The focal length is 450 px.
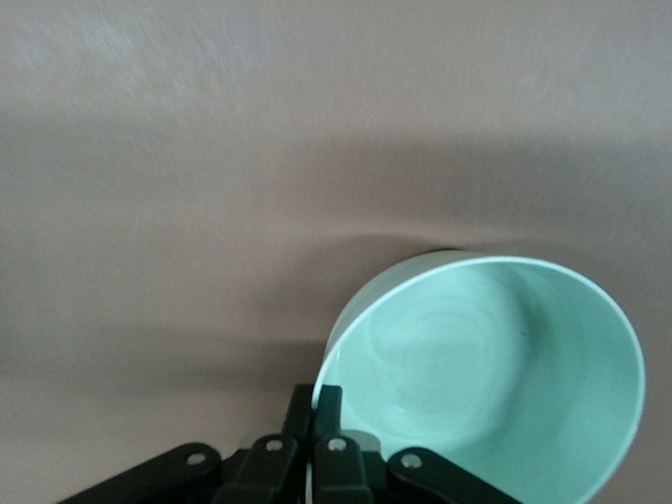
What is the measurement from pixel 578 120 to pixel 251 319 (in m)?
0.149

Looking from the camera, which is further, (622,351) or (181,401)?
(181,401)

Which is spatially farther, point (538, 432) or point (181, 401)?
point (181, 401)

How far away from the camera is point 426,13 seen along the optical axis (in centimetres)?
15.5

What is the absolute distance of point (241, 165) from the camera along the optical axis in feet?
0.558

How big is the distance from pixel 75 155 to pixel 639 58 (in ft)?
0.686

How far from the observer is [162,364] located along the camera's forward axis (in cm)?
19.4

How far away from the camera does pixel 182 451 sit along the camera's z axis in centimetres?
11.2

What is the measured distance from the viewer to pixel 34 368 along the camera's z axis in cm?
19.5

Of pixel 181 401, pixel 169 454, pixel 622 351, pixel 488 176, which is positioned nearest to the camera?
pixel 169 454

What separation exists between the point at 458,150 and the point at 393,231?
39 mm

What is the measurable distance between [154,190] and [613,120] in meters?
0.175

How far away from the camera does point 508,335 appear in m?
0.180

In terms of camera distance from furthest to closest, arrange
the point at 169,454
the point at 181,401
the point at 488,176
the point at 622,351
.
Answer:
the point at 181,401, the point at 488,176, the point at 622,351, the point at 169,454

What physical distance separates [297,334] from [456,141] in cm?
10.0

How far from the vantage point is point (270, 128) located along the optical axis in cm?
16.6

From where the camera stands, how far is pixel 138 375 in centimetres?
19.6

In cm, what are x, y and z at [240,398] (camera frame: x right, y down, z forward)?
(-4.3, 6.5, 19.9)

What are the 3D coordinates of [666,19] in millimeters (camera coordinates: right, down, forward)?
(116, -81, 155)

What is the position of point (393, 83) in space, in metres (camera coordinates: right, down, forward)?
(0.021, -0.060, 0.161)

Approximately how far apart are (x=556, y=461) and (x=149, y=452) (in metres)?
0.176

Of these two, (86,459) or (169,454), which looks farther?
(86,459)

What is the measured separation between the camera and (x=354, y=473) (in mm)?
104
